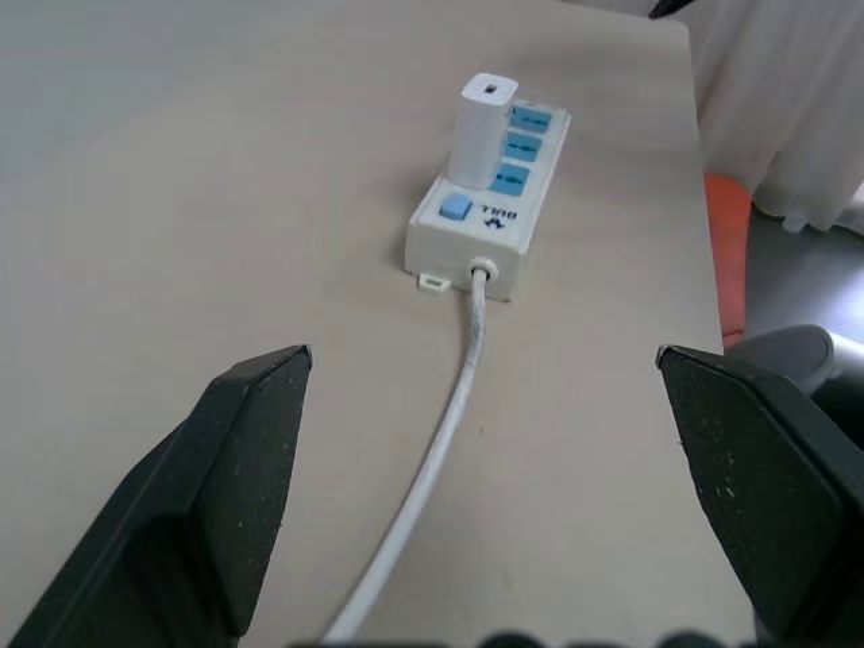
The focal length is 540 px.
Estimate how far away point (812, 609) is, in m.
0.06
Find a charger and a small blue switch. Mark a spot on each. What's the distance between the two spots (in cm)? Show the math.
Charger: at (481, 128), depth ≈ 23.8 cm
Small blue switch: at (456, 208), depth ≈ 24.1 cm
Offset across the image ≈ 3.7 cm
Depth offset = 24.1 - 23.8 = 0.3 cm
Straight-line distance = sqrt(offset across the image^2 + depth offset^2) = sqrt(3.7^2 + 0.3^2) = 3.7 cm
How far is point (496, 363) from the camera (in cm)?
23.2
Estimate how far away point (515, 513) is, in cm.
18.0
